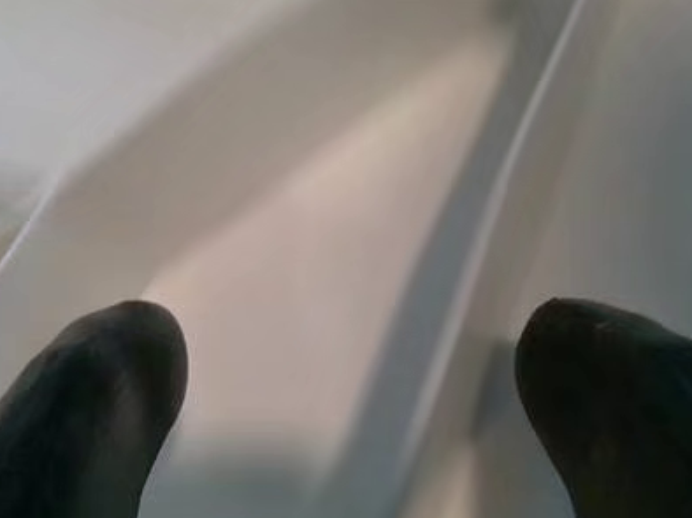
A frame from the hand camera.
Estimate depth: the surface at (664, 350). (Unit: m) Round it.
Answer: 0.08
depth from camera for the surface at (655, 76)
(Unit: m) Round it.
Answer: 0.13
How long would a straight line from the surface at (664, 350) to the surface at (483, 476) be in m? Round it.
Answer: 0.04
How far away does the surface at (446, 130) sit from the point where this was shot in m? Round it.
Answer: 0.14
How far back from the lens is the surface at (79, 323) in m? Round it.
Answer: 0.09
